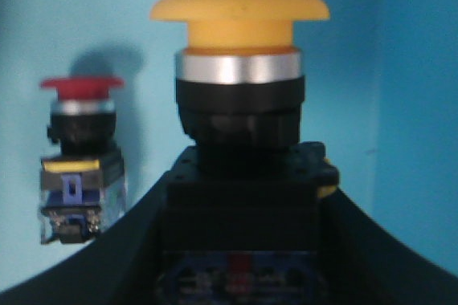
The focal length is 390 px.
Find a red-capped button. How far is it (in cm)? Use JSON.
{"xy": [77, 87], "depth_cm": 18.9}
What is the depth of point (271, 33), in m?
0.089
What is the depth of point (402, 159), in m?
0.199
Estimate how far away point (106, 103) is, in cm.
19.7
